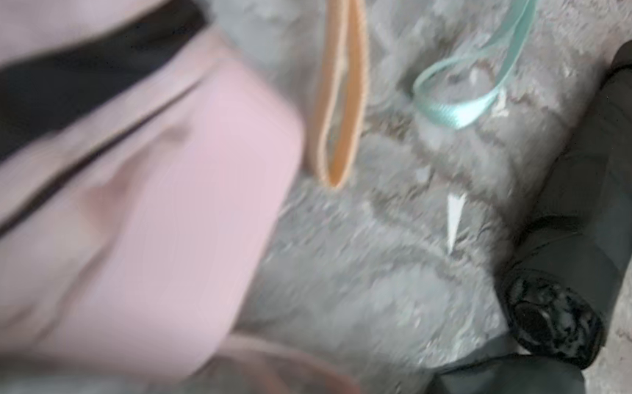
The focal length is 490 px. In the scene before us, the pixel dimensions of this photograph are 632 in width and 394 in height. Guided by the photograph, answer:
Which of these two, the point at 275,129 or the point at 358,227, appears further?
the point at 358,227

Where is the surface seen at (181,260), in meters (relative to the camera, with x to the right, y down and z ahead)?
(-0.018, 0.009, 0.078)

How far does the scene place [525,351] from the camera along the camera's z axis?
0.627 feet

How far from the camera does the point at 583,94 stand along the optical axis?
8.93 inches

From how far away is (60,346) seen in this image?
73 millimetres

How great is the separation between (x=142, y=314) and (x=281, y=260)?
49mm

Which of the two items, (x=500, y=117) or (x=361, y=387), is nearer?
(x=361, y=387)

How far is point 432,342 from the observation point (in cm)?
15.6

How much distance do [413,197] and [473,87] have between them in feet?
0.154

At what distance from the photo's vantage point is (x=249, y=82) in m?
0.088

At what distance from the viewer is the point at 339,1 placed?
0.373 ft

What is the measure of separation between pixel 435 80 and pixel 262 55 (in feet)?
0.198

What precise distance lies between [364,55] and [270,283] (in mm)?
53

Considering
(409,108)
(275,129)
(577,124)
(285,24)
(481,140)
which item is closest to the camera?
(275,129)

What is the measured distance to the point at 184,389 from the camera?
0.108 meters

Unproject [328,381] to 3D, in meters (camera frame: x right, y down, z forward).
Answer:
(0.004, 0.046, 0.130)

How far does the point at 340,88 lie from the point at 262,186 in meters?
0.050

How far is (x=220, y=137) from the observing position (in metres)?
0.082

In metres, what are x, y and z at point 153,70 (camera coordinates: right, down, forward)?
(-0.020, -0.015, 0.074)

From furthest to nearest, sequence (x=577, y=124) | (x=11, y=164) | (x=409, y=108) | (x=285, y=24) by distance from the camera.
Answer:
(x=577, y=124) → (x=409, y=108) → (x=285, y=24) → (x=11, y=164)

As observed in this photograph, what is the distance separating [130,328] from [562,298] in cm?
14.2

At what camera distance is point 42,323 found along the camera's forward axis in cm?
7.0

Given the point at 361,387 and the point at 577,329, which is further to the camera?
the point at 577,329
